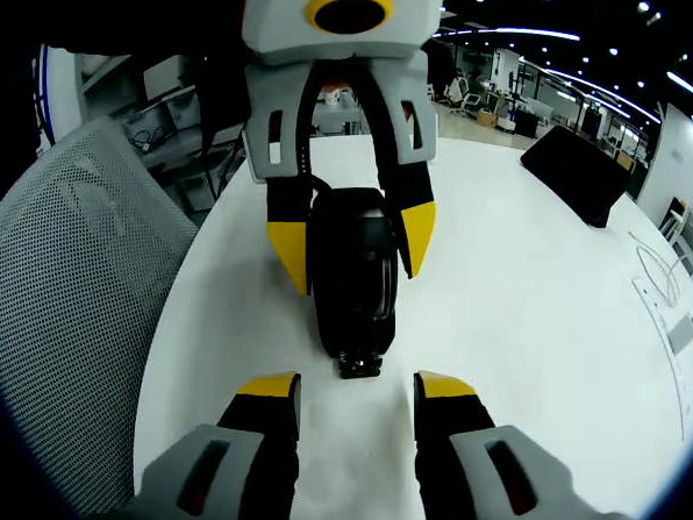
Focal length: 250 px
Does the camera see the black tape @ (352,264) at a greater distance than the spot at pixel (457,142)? No.
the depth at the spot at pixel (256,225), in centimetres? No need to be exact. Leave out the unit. 25
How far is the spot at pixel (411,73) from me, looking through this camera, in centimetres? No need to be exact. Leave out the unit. 9
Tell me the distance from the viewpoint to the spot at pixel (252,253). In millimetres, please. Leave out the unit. 218
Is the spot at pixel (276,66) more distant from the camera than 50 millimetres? Yes.
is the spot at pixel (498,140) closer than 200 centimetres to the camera No.
